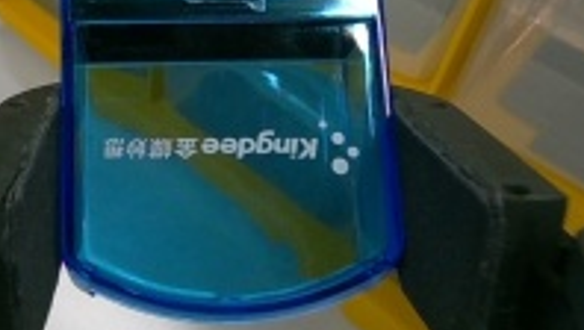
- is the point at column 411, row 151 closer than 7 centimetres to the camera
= Nope.
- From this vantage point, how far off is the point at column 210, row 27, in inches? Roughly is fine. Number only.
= 4
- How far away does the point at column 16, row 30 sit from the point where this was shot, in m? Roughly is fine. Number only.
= 0.35
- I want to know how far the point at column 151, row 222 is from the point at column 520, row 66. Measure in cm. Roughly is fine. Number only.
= 13
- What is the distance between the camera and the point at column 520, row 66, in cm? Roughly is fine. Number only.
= 19
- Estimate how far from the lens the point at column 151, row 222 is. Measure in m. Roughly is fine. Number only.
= 0.09
